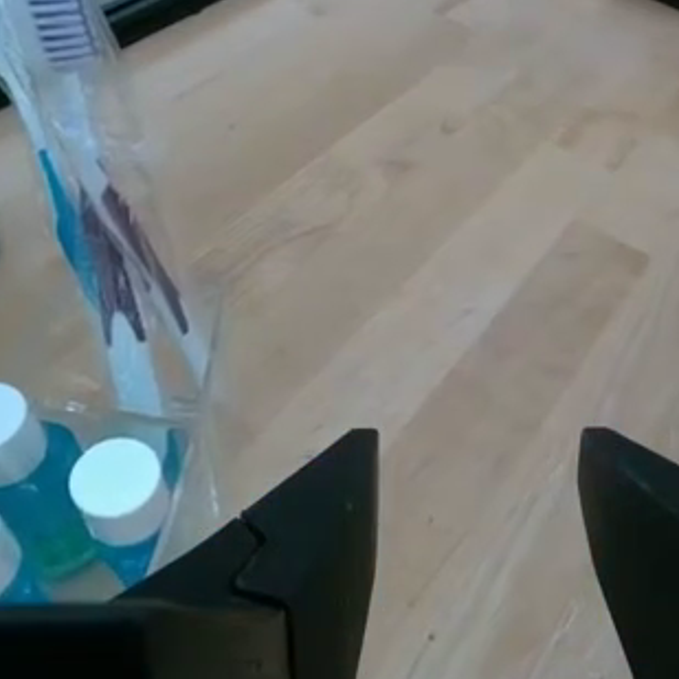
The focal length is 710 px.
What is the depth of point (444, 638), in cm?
25.9
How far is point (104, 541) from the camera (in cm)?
18.5
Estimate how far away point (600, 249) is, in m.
0.392
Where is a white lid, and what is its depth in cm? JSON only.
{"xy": [119, 488], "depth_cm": 18.0}
